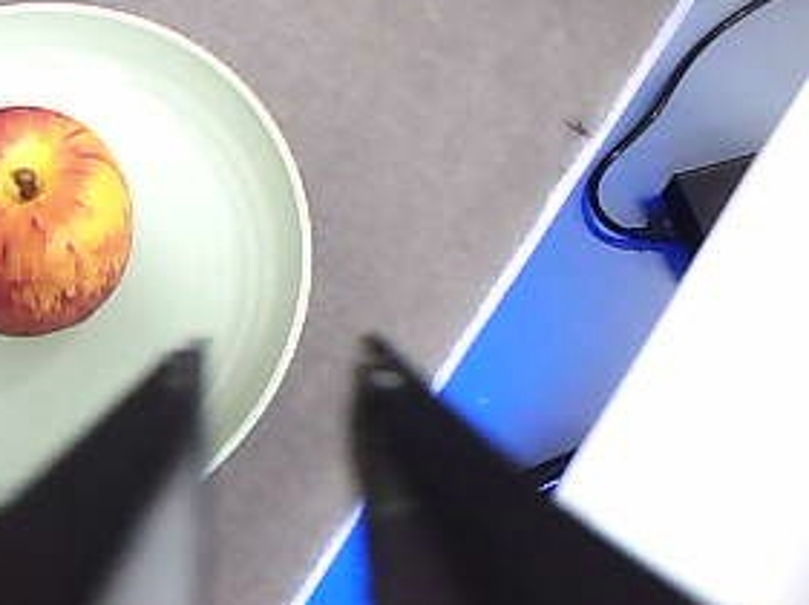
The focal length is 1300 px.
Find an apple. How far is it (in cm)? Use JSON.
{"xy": [18, 194], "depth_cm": 41.0}
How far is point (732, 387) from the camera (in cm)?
45.2
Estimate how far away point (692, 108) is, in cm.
131.0
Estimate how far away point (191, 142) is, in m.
0.488
